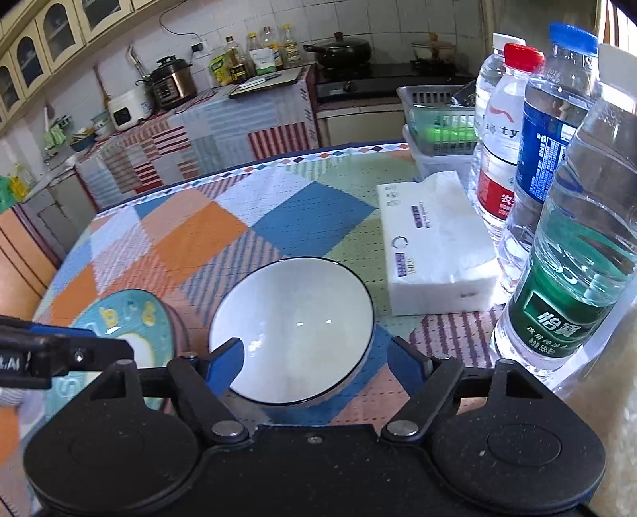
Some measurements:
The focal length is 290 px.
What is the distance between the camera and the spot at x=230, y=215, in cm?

41 centimetres.

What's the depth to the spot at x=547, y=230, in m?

0.11 metres.

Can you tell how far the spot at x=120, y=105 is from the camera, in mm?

1107 millimetres.

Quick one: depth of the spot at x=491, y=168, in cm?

20 centimetres.

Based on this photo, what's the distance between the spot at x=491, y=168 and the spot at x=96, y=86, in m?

2.10 metres.

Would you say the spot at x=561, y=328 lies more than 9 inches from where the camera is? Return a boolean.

False

